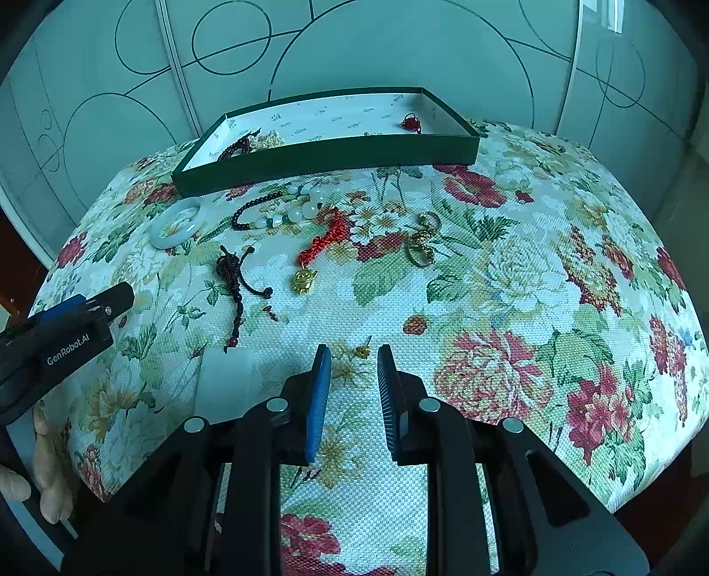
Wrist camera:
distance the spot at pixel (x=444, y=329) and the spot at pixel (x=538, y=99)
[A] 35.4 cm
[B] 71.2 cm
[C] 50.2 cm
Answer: C
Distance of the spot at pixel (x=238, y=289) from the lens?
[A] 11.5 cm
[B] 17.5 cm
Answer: B
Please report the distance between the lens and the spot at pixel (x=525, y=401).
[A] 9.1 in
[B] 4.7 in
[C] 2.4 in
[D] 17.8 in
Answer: B
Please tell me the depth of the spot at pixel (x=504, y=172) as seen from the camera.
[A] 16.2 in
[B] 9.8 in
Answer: B
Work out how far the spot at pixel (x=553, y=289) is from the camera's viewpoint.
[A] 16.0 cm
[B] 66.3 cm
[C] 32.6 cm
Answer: A
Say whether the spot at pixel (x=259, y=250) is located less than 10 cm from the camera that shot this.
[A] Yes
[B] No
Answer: B
